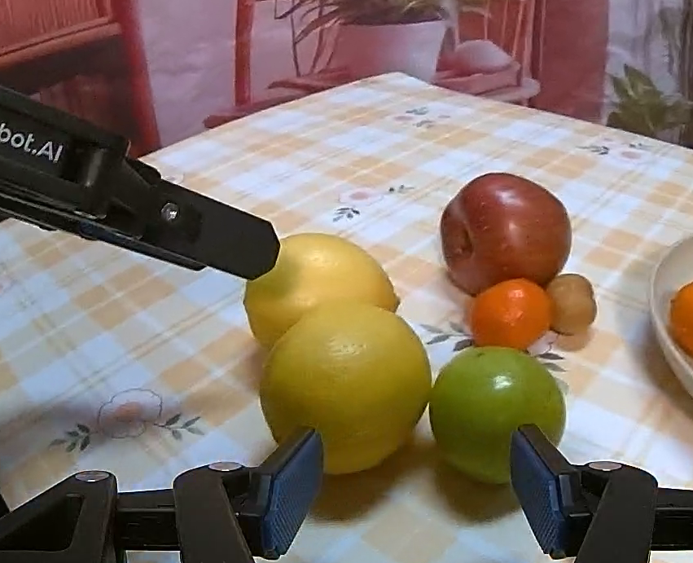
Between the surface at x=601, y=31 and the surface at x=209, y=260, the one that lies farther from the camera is the surface at x=601, y=31.
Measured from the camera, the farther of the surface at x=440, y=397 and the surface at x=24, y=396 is the surface at x=24, y=396.
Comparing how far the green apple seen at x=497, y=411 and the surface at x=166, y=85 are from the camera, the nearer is the green apple seen at x=497, y=411.
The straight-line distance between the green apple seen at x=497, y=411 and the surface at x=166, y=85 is 66.8 cm.
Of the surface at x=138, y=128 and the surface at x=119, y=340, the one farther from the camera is the surface at x=138, y=128.
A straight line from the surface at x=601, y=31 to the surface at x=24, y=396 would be 84.4 cm long.
